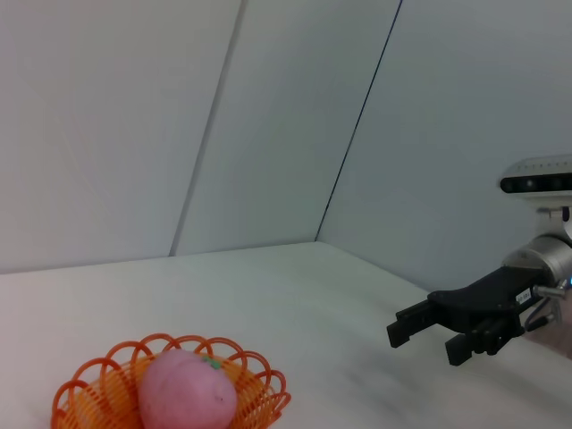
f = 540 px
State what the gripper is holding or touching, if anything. The gripper isn't holding or touching anything.
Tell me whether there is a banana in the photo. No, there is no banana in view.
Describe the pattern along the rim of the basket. Overlapping open loops
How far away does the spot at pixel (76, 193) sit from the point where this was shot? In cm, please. 55.9 centimetres
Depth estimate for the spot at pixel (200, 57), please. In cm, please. 61.6 centimetres
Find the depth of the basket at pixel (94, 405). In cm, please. 36.7 centimetres
